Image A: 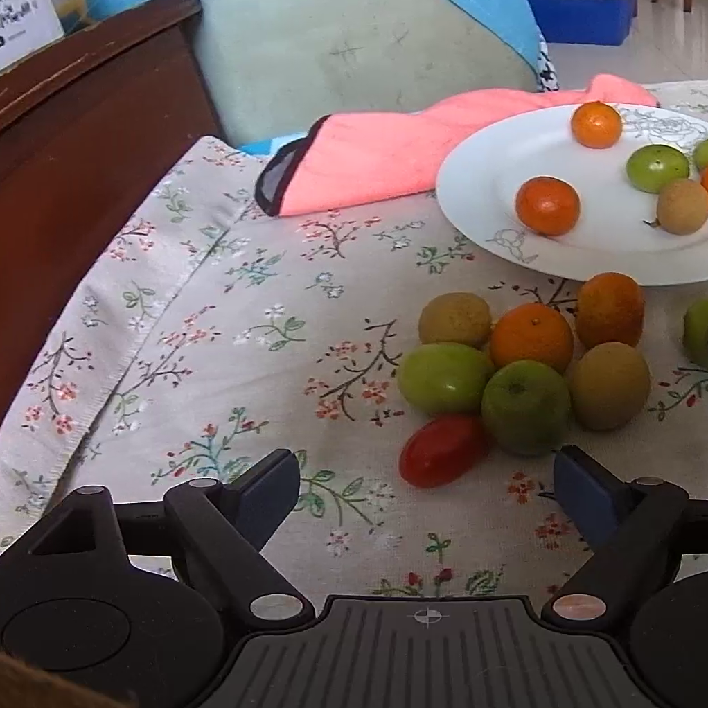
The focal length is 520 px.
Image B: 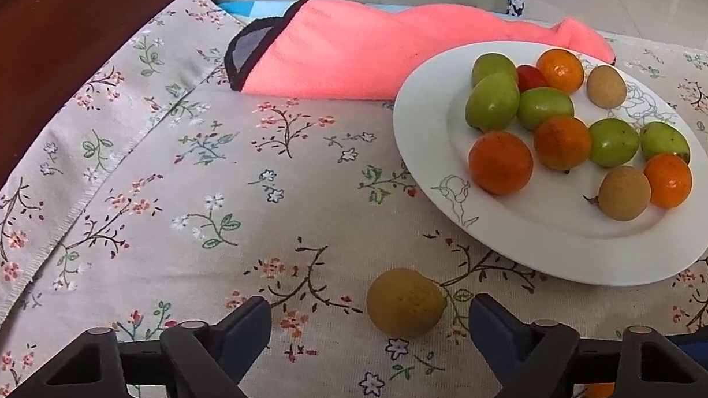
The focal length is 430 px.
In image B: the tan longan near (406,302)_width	0.030 metres.
